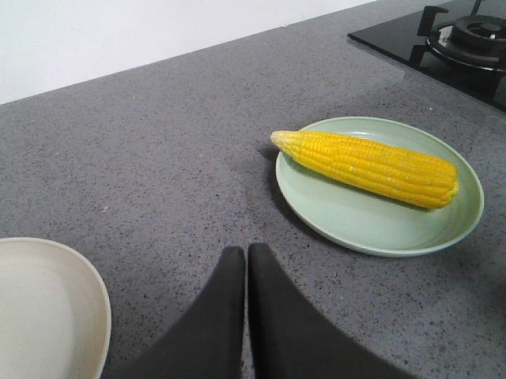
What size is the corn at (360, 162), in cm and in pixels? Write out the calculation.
Real span ≈ 18.0 cm
Endpoints: (271, 139), (457, 189)
Span in the image = √((457 − 271)² + (189 − 139)²) = 193 px
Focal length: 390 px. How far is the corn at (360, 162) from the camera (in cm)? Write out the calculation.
Distance from the camera = focal length × real span ÷ span in the image = 390 × 18.0 ÷ 193 = 36.4 cm
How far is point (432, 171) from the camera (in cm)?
35.5
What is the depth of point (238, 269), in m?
0.10
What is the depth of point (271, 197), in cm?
39.7
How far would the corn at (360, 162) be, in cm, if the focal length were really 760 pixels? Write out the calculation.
Distance from the camera = focal length × real span ÷ span in the image = 760 × 18.0 ÷ 193 = 70.9 cm
